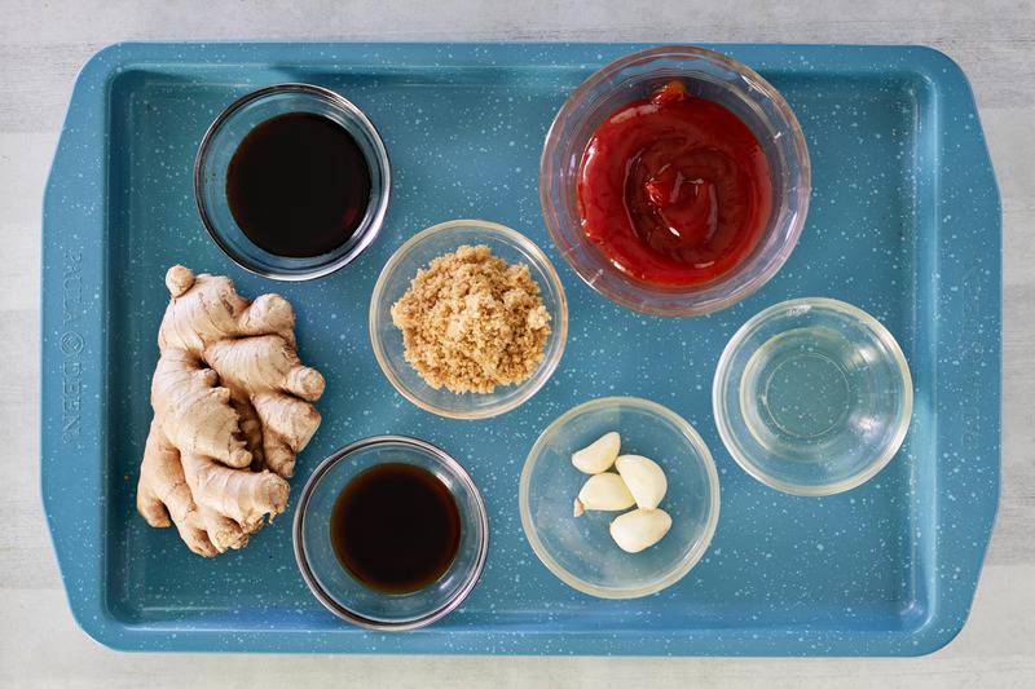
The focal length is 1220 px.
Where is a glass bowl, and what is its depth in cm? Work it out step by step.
Location: (708, 87)
Edge pixels: (540, 182), (809, 164)
Size in pixels = √((809 − 540)² + (182 − 164)²) = 270 px
Real size ≈ 11.6 cm
Distance from the camera = focal length × real size / size in pixels = 1220 × 11.6 / 270 = 52.4 cm
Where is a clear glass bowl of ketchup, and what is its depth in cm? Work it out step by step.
Location: (674, 180)
Edge pixels: (540, 177), (809, 185)
Size in pixels = √((809 − 540)² + (185 − 177)²) = 269 px
Real size ≈ 11.5 cm
Distance from the camera = focal length × real size / size in pixels = 1220 × 11.5 / 269 = 52.2 cm
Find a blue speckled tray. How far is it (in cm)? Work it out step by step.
Location: (488, 167)
Edge pixels: (48, 322), (999, 380)
Size in pixels = √((999 − 48)² + (380 − 322)²) = 953 px
Real size ≈ 43.4 cm
Distance from the camera = focal length × real size / size in pixels = 1220 × 43.4 / 953 = 55.6 cm
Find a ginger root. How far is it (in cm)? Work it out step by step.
Location: (223, 413)
Edge pixels: (212, 555), (228, 278)
Size in pixels = √((228 − 212)² + (555 − 278)²) = 277 px
Real size ≈ 12.3 cm
Distance from the camera = focal length × real size / size in pixels = 1220 × 12.3 / 277 = 54.2 cm
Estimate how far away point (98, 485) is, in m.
0.55
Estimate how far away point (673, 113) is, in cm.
52.0
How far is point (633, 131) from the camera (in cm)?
51.9
